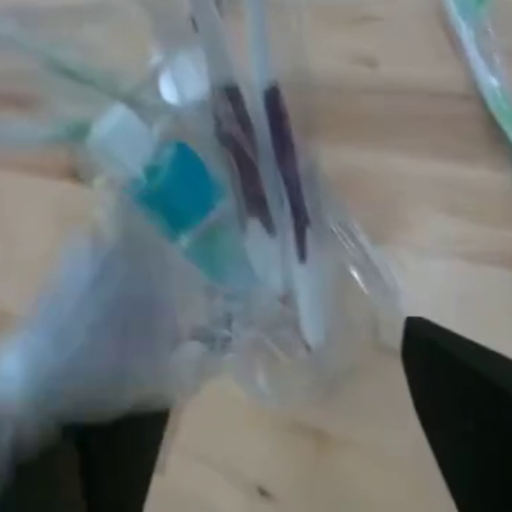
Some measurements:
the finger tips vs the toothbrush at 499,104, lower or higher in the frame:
Lower.
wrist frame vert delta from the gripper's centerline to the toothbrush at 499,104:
Up: 5 cm.
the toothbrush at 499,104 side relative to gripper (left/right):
Right.
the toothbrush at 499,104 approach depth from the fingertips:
12 cm.
